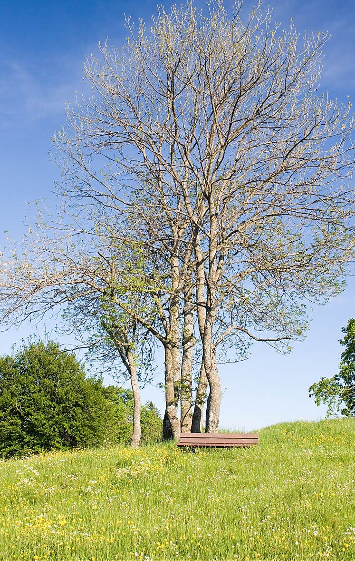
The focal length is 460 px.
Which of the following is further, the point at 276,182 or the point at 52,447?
the point at 52,447

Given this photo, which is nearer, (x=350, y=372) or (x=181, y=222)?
(x=181, y=222)

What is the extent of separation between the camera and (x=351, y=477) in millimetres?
10609

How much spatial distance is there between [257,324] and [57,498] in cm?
1096

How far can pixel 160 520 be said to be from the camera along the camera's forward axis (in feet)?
28.2

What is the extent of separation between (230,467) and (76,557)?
637cm

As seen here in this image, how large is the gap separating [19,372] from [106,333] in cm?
1434

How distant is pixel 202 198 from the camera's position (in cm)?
1885

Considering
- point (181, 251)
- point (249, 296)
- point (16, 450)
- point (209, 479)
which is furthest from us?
point (16, 450)

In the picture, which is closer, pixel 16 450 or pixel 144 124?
pixel 144 124

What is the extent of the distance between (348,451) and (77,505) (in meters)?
7.64

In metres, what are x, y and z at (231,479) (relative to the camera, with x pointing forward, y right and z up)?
(11.30, 1.29, -4.75)

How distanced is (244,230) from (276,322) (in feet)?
13.2

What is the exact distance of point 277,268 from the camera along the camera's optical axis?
18.8 m

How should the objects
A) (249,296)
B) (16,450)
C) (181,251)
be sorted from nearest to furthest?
(249,296) < (181,251) < (16,450)

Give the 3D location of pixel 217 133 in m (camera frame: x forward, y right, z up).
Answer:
(18.71, 1.64, 5.98)

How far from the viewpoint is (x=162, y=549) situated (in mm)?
7095

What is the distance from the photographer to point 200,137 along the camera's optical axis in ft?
63.8

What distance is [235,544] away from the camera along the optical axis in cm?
736

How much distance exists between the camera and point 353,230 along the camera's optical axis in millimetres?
18379

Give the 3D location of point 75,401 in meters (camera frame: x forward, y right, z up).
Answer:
(31.88, -6.99, -8.27)

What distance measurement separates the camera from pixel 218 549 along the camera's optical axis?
23.4ft

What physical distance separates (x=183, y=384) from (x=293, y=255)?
6706 mm
